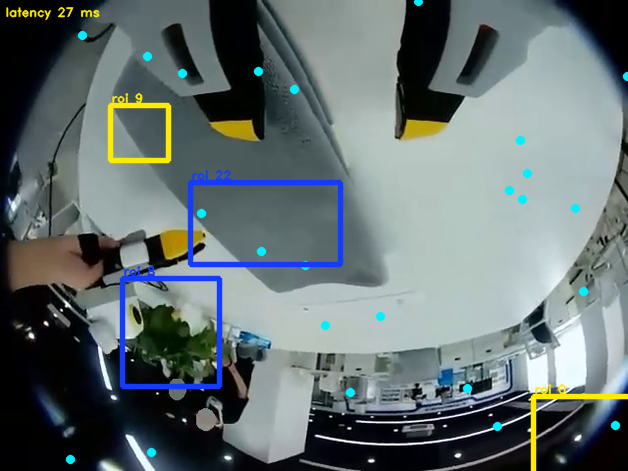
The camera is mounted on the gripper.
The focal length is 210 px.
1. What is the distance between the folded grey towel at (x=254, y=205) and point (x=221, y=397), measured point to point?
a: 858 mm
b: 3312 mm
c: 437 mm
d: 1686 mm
d
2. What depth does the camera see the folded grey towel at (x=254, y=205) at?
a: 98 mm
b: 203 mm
b
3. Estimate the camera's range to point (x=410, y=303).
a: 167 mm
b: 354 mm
b
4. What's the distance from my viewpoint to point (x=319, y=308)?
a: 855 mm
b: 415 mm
b
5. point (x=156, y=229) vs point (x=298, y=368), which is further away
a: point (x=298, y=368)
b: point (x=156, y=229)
a
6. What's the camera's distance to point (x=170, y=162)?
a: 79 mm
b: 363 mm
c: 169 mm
c
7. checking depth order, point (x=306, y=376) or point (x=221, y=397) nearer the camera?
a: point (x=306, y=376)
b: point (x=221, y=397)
b
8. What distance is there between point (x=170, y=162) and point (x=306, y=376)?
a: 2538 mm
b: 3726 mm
b
